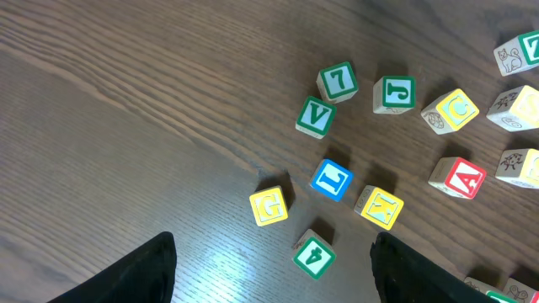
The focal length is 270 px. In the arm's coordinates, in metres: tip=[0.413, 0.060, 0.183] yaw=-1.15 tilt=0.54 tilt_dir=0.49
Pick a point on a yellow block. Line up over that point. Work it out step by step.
Yellow block: at (268, 204)
Going straight down, the gripper lands at: (276, 202)
Gap right in the picture ≈ -0.008 m
Gap up in the picture ≈ -0.002 m
Picture right, in the arm's axes = (cos(yaw), sin(yaw)) = (cos(-1.15), sin(-1.15)) = (0.408, -0.913)
Picture up, in the arm's axes = (-sin(yaw), cos(yaw)) = (0.913, 0.408)
Move = gap right · picture right + gap up · picture up = -0.008 · (0.408, -0.913) + (-0.002) · (0.913, 0.408) = (-0.005, 0.006) m
New position = tip + move = (0.413, 0.060) + (-0.005, 0.006) = (0.408, 0.066) m
Length of the move = √((-0.005)² + 0.006²) = 0.008 m
Lined up already (within 0.02 m)? 0.008 < 0.02, so yes
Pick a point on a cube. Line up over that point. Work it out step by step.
Cube: at (451, 110)
Going straight down, the gripper lands at: (276, 202)
Gap right in the picture ≈ 0.161 m
Gap up in the picture ≈ 0.087 m
Picture right, in the arm's axes = (cos(yaw), sin(yaw)) = (cos(-1.15), sin(-1.15)) = (0.408, -0.913)
Picture up, in the arm's axes = (-sin(yaw), cos(yaw)) = (0.913, 0.408)
Move = gap right · picture right + gap up · picture up = 0.161 · (0.408, -0.913) + 0.087 · (0.913, 0.408) = (0.145, -0.111) m
New position = tip + move = (0.413, 0.060) + (0.145, -0.111) = (0.558, -0.051) m
Length of the move = √(0.145² + (-0.111)²) = 0.183 m
Lined up already (within 0.02 m)? 0.183 ≥ 0.02, so no
